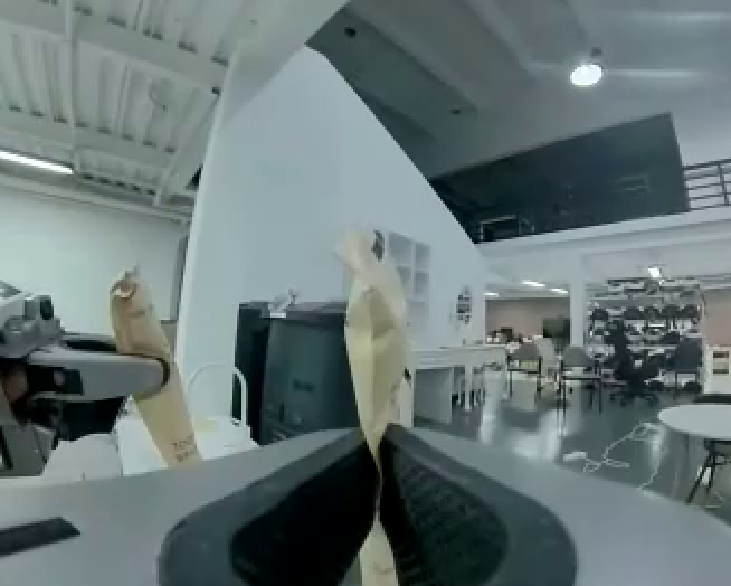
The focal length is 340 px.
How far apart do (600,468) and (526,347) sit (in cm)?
299.6

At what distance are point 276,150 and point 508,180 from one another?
7050mm

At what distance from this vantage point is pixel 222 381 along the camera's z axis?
61.72 inches

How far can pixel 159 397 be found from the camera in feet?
0.826

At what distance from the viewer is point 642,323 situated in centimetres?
473.9

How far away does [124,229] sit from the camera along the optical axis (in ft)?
13.215

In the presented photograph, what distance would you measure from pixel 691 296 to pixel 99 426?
668.8 cm

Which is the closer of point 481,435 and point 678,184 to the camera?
point 481,435

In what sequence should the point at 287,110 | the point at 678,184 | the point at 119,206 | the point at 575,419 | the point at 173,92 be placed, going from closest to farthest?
the point at 173,92 → the point at 287,110 → the point at 575,419 → the point at 119,206 → the point at 678,184

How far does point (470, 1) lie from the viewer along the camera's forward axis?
4.407 metres

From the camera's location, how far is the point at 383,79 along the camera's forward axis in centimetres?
622.3

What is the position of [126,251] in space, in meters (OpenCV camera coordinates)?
(-3.277, -0.501, 4.059)

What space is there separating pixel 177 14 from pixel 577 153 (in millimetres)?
7798

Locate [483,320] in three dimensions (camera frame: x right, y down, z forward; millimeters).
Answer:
(1818, 451, 5002)

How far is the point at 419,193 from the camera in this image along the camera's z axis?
4.016 metres

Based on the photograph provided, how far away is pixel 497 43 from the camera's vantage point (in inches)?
205.67

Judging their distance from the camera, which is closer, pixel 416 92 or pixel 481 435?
pixel 481 435

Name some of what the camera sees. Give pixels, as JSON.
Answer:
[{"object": "crumpled paper strip", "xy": [376, 365]}]
